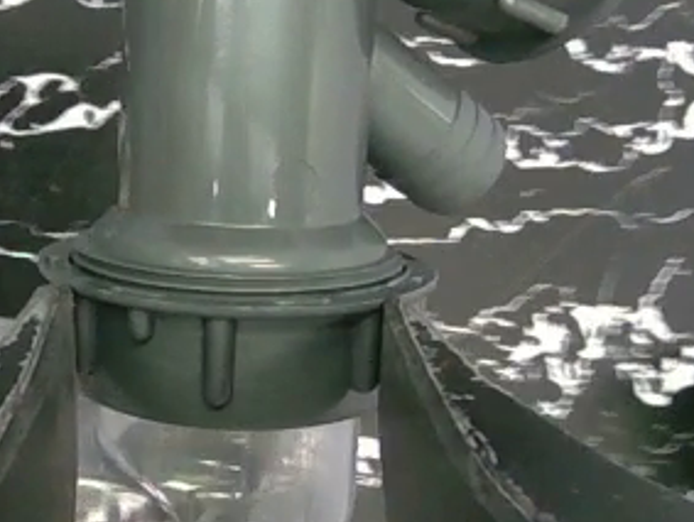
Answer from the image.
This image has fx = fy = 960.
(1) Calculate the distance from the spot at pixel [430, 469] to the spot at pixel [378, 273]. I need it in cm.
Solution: About 6.1 cm.
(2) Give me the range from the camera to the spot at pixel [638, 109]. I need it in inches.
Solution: About 23.1 in.
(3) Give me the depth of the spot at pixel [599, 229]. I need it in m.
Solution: About 0.543 m.
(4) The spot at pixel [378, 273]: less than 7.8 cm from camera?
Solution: No.
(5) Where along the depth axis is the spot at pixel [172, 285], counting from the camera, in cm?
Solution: About 13.3 cm.
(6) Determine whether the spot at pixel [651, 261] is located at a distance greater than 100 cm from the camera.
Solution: No.
